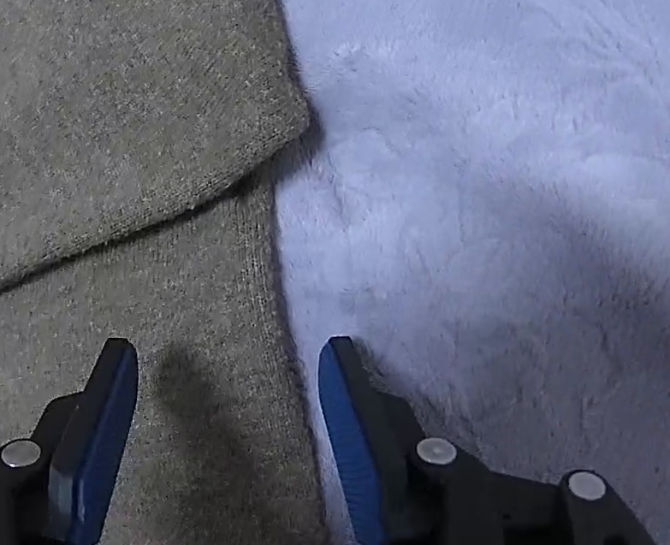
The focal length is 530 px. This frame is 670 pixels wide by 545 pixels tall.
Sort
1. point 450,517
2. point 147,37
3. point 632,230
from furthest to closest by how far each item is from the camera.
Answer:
point 147,37
point 632,230
point 450,517

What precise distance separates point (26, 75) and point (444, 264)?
14.5 cm

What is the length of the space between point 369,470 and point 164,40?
0.405ft

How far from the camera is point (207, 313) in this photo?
5.06 inches

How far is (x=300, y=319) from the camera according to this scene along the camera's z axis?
0.411ft

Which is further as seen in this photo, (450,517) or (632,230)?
(632,230)

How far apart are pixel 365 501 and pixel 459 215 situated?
6.6 centimetres

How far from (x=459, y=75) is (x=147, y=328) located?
101 mm

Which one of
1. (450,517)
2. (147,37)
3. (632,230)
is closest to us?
(450,517)

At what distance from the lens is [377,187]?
12.3 cm

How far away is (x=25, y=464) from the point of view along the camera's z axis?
2.70 inches

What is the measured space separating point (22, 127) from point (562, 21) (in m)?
0.164

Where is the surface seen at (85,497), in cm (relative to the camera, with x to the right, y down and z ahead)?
(-3.7, 3.6, 7.1)

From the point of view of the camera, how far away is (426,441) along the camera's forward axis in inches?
3.32

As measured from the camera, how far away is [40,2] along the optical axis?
0.485ft

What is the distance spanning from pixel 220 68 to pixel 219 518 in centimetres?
11.7

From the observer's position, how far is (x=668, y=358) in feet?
0.333

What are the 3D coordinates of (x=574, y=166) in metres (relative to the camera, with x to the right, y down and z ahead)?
(0.055, -0.022, 0.110)

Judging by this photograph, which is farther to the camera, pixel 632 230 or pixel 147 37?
pixel 147 37

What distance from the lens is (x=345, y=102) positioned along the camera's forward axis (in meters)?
0.126

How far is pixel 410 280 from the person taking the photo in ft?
0.391

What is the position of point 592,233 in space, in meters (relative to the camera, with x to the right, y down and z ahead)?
(0.058, -0.007, 0.108)

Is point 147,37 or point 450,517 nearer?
point 450,517
